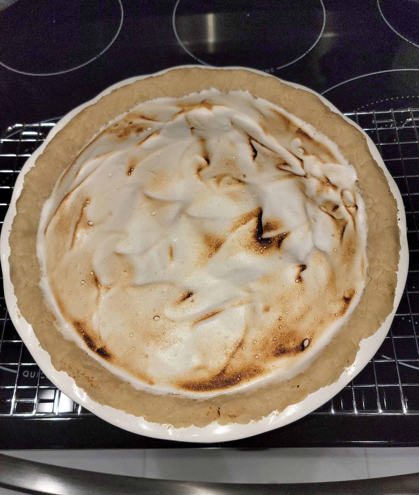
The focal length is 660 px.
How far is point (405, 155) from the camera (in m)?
0.529
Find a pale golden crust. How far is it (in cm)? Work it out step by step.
Pixel: (235, 401)
Edges: (9, 261), (398, 243)
Size in pixels = sqrt((398 - 9)**2 + (261 - 243)**2) = 389 px
True size ~ 25.4 cm
Depth = focal length * true size / size in pixels = 660 * 25.4 / 389 = 43.1 cm
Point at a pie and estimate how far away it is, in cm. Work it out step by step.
Pixel: (205, 246)
Edges: (12, 269), (395, 222)
Size in pixels = sqrt((395 - 12)**2 + (269 - 222)**2) = 386 px
True size ~ 24.6 cm
Depth = focal length * true size / size in pixels = 660 * 24.6 / 386 = 42.1 cm
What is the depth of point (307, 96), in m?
0.449
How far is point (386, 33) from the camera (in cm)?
56.5
